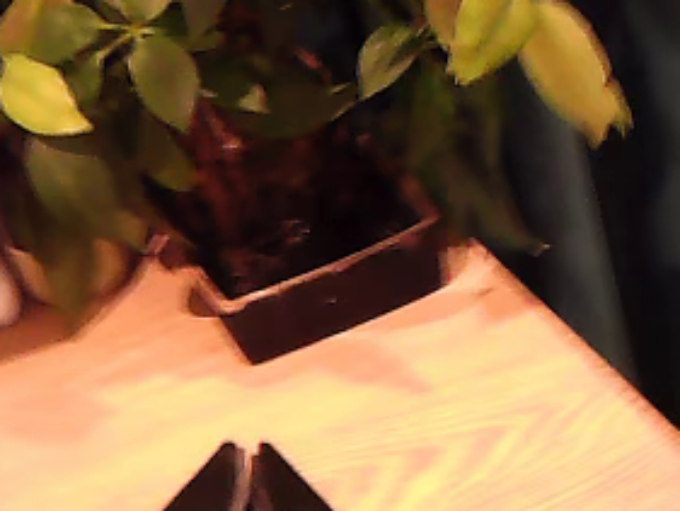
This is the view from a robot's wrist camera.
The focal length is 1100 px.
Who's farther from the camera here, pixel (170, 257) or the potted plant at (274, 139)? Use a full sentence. Between the potted plant at (274, 139) and pixel (170, 257), the one that lies farther from the camera is pixel (170, 257).
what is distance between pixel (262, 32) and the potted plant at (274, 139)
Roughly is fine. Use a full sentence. The distance of pixel (262, 32) from the potted plant at (274, 139) is about 6 centimeters.
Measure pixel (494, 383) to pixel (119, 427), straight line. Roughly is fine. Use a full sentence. The real-world distance between pixel (494, 383) and pixel (119, 427) is approximately 18 centimeters.
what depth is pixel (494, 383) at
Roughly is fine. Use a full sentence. The range from the camera to pixel (494, 383) is 51 centimeters.
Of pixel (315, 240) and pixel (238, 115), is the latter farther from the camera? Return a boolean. false
